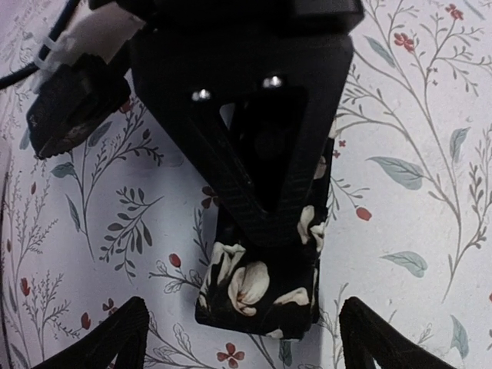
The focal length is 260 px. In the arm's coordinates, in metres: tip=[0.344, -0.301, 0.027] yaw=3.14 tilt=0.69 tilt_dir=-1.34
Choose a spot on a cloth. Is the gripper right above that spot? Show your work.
Cloth: at (407, 250)
Spot straight below the gripper: (244, 313)
Error right in the image: about 0.076 m
Error up in the image: about 0.020 m
Image right, in the arm's axes = (cos(yaw), sin(yaw)) = (cos(3.14), sin(3.14)) = (-1.000, 0.002)
Image up, in the arm's axes = (-sin(yaw), cos(yaw)) = (-0.002, -1.000)
Move = error right * image right + error up * image up = 0.076 * (-1.000, 0.002) + 0.020 * (-0.002, -1.000) = (-0.076, -0.020) m
New position = tip + move = (0.344, -0.301) + (-0.076, -0.020) = (0.268, -0.321) m
Length of the move = sqrt((-0.076)^2 + (-0.020)^2) = 0.079 m
Lined up (within 0.02 m)? 0.079 >= 0.02, so no
